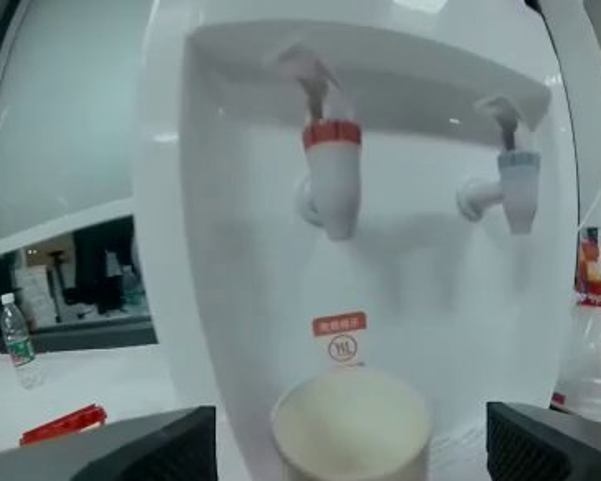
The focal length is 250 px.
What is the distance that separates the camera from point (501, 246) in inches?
5.64

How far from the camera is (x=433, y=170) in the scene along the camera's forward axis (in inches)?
5.52

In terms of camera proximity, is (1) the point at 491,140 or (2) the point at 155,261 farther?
(1) the point at 491,140

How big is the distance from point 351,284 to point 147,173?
118 millimetres

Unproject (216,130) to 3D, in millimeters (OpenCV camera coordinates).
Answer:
(-43, -55, 125)

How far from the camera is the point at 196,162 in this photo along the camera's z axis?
12.2cm

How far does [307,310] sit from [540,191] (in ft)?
0.63

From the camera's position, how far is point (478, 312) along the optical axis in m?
0.14

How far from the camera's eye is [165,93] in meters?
0.11

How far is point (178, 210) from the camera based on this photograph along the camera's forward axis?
115mm

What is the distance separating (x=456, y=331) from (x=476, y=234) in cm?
7.1

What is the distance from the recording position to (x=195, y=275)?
4.61 inches

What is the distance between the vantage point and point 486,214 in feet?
0.47

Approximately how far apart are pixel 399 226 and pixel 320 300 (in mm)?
64

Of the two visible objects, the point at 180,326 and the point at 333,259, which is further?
the point at 333,259

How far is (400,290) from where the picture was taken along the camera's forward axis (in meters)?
0.14

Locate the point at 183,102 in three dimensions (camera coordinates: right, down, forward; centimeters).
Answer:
(-5.5, -6.4, 11.1)

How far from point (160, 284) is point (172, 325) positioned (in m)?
0.02

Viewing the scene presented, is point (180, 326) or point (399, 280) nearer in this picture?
point (180, 326)

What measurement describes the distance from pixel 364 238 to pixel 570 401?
0.67 metres

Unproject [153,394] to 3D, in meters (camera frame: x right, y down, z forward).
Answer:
(-0.307, 0.286, 0.417)
